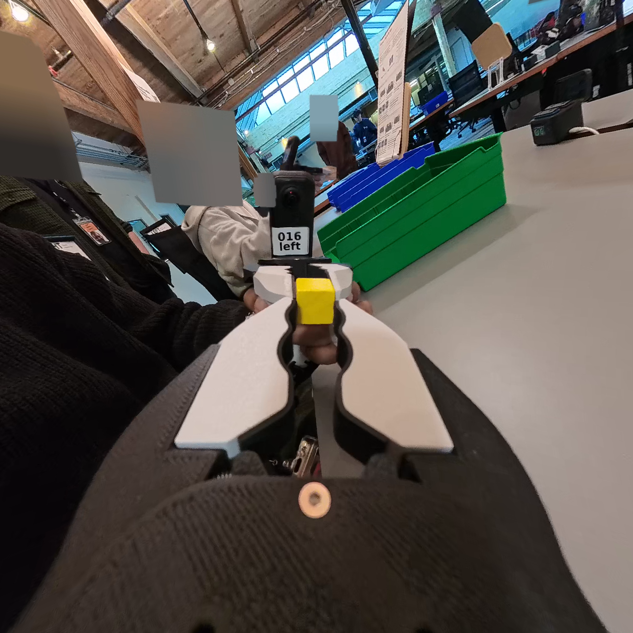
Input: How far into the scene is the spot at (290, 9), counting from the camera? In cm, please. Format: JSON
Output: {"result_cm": 462.1}
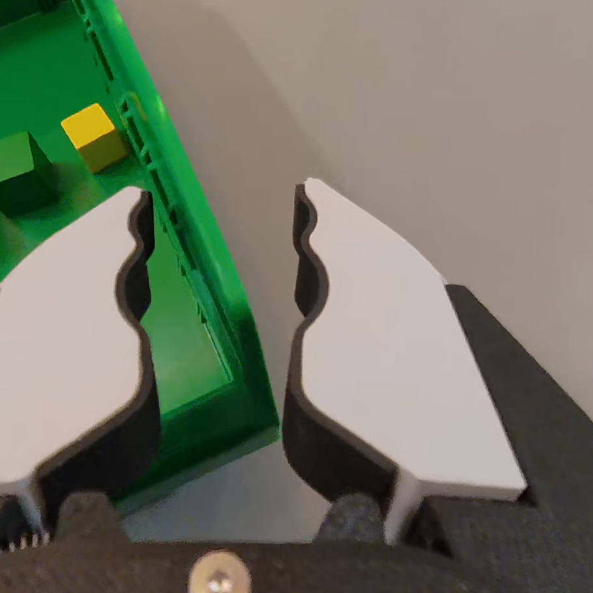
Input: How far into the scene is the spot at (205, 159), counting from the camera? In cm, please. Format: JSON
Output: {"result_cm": 23.8}
